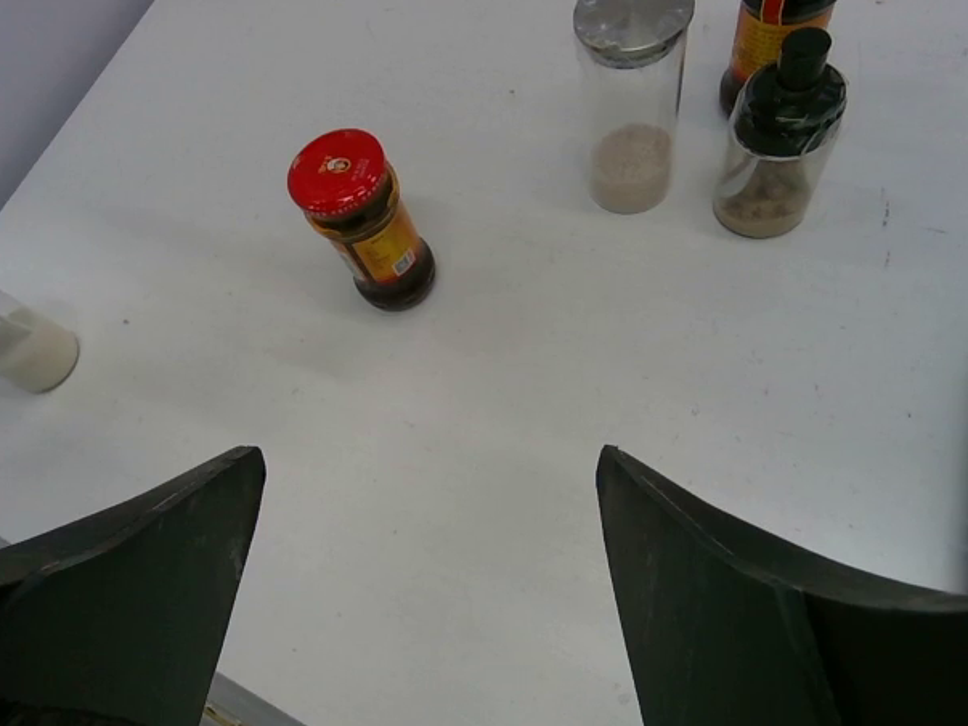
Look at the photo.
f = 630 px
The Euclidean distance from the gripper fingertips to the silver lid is 0.324 m.
